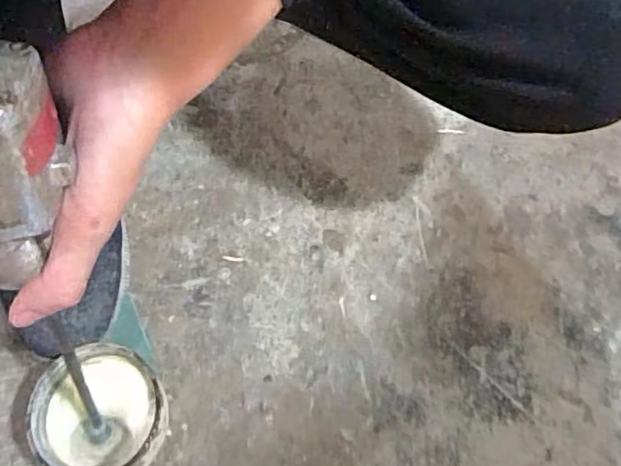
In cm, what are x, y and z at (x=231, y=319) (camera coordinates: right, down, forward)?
(-6.0, 6.4, 46.5)

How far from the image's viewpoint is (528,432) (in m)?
0.446

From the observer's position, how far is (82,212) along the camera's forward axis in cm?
25.4

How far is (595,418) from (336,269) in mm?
209

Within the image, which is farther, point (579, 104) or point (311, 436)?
point (311, 436)

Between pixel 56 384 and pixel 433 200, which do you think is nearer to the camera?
pixel 56 384

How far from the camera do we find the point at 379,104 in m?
0.555

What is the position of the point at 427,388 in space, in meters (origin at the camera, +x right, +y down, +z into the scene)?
(0.083, 0.110, 0.454)

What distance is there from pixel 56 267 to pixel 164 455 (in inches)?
8.37

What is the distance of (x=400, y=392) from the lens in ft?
1.482

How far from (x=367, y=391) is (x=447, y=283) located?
0.106 metres

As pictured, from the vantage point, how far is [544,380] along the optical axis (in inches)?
18.21

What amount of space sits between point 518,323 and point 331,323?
0.464 ft

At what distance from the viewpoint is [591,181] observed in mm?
537

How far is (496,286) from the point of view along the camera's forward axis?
0.491 metres

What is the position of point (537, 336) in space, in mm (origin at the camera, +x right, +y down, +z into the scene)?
(169, 76, 477)

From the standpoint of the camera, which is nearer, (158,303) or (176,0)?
(176,0)

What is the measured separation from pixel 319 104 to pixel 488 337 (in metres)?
0.242

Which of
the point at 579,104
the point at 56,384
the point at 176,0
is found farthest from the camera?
the point at 56,384

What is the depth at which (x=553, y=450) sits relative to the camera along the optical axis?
443 mm

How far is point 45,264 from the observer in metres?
0.262

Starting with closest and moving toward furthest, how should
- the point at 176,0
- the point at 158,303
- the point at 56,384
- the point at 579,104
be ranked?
1. the point at 176,0
2. the point at 579,104
3. the point at 56,384
4. the point at 158,303

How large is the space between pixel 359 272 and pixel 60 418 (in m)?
0.238
